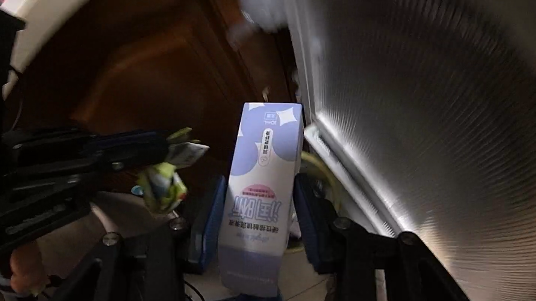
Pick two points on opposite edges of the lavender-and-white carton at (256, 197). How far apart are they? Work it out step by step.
Real size ≈ 3.1 cm
Edges: (226, 192), (292, 203)
Size in the image = √((292 - 226)² + (203 - 192)²) = 67 px
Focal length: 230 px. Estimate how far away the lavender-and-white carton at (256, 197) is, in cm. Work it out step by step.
Depth = focal length × real size / size in the image = 230 × 3.1 / 67 = 10.6 cm
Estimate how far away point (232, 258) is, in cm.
9.8
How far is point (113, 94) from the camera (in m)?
0.217
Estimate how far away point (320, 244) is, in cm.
6.6
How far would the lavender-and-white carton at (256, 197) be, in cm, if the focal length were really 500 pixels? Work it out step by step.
Depth = focal length × real size / size in the image = 500 × 3.1 / 67 = 23.1 cm
